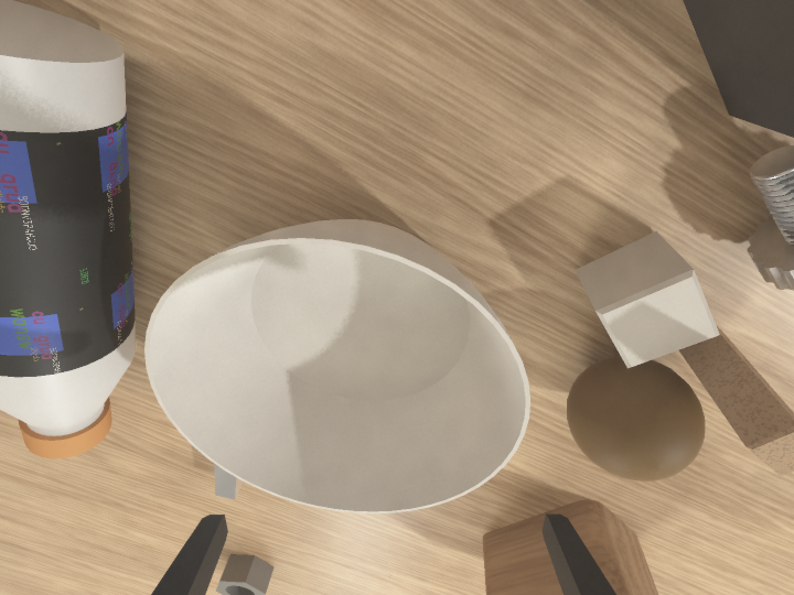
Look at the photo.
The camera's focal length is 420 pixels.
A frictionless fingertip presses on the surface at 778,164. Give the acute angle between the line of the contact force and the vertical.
90 deg.
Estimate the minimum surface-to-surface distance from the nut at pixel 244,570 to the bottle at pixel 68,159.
6.3 inches.
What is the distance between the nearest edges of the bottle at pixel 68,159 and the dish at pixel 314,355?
0.9 inches.
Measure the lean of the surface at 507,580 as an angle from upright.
0 deg.
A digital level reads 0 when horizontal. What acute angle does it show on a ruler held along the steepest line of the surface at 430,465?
74 deg.
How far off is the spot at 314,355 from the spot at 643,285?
4.7 inches.
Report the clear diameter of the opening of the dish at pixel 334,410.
4.4 inches.
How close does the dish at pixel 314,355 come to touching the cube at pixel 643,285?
1.1 inches.
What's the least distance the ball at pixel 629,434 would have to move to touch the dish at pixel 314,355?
1.1 inches.
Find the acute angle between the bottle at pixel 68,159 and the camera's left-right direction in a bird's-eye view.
71 deg.
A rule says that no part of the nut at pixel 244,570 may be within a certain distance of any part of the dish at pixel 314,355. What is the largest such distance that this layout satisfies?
6.8 inches.
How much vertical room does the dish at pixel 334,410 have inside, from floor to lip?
1.7 inches.
